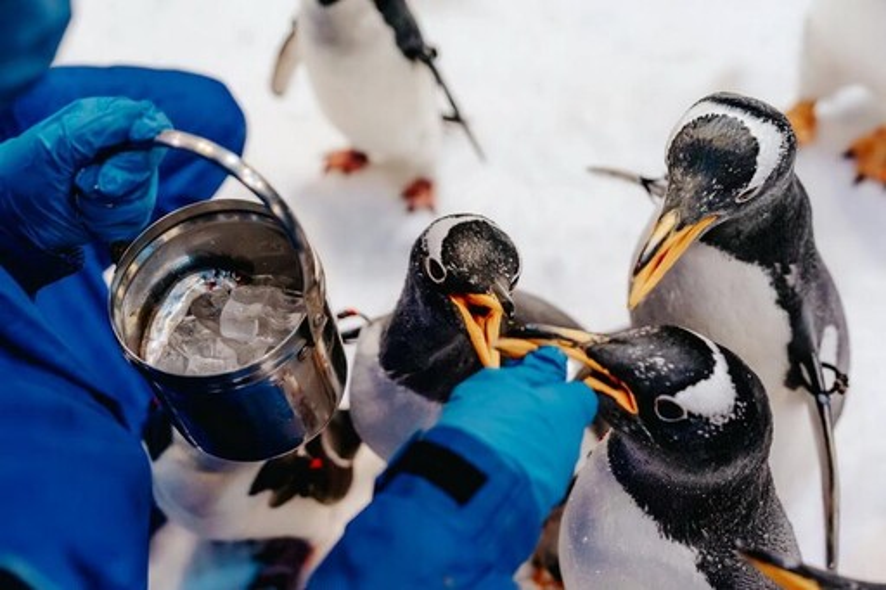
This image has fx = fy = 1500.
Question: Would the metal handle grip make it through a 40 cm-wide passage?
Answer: yes

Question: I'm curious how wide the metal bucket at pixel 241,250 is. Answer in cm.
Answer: 19 cm

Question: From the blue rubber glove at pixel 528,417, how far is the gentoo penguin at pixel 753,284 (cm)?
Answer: 39 cm

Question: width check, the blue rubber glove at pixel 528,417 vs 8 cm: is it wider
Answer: yes

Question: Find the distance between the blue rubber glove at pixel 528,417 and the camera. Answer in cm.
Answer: 117 cm

